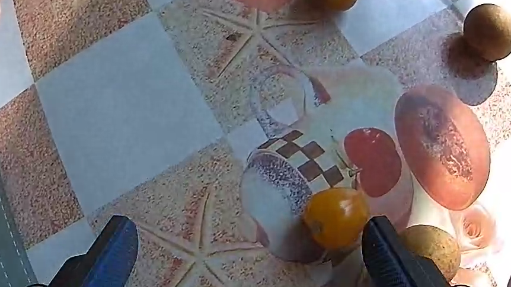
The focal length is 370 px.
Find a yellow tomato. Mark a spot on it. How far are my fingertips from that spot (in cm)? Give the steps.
Where the fingertips would meet: at (248, 218), depth ≈ 13.1 cm
Yellow tomato: at (335, 215), depth ≈ 11.1 cm
Ahead = object depth - fingertip depth = 11.1 - 13.1 = -2.0 cm
Right of the fingertips ≈ 2.8 cm
Down from the fingertips ≈ -0.6 cm
Total distance = sqrt(ahead^2 + right^2 + down^2) = sqrt((-2.0)^2 + 2.8^2 + (-0.6)^2) = 3.5 cm
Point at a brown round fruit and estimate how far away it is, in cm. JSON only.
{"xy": [490, 30], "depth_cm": 12.5}
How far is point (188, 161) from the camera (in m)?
0.135
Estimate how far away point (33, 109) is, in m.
0.142
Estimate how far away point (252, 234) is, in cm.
12.7
